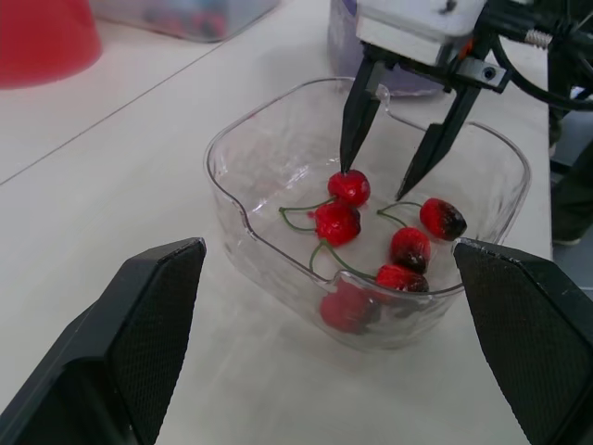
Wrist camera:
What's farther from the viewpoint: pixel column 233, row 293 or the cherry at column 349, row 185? The cherry at column 349, row 185 is deeper.
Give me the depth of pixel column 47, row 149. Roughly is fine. That's 12 in.
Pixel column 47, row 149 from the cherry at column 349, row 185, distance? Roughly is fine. I get 10 in.
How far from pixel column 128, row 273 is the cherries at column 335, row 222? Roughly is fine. They're about 7 in apart.
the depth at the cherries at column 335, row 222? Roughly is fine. Approximately 9 in.
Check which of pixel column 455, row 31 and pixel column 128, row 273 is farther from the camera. The farther one is pixel column 455, row 31.
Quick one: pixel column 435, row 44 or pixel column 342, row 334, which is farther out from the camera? That's pixel column 342, row 334.
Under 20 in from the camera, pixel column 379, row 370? Yes
